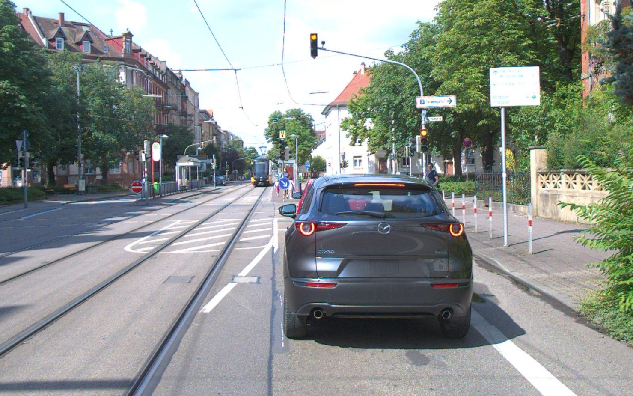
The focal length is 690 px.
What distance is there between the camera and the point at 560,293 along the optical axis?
363 inches

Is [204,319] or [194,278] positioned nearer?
[204,319]

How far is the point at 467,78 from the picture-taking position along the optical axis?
3230 centimetres

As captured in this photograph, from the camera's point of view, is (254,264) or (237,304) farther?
(254,264)

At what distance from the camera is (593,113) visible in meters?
21.3

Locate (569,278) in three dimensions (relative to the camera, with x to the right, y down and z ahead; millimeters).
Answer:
(3790, 1156, 10294)

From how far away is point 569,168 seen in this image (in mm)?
18431

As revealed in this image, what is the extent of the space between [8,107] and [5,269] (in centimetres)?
4212

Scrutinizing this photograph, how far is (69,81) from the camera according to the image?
64604 mm

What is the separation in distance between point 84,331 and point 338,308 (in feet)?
9.08

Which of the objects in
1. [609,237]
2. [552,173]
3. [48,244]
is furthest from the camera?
[552,173]

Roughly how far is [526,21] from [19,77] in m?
33.9

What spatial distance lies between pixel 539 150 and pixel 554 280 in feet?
36.6

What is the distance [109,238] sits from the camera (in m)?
17.9

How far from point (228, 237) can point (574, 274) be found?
8760mm

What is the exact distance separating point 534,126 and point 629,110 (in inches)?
159

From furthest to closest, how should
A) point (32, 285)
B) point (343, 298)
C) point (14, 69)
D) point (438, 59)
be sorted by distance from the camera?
point (14, 69) > point (438, 59) > point (32, 285) > point (343, 298)

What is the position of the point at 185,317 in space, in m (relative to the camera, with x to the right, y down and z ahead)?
(-1.40, 1.22, 7.51)

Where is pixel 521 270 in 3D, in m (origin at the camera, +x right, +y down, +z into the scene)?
(3.43, 1.15, 11.49)

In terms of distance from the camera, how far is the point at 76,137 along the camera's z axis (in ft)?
188

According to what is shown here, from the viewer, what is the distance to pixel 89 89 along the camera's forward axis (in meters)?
64.4

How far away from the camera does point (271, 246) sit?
15109 mm

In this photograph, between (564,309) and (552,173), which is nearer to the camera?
(564,309)
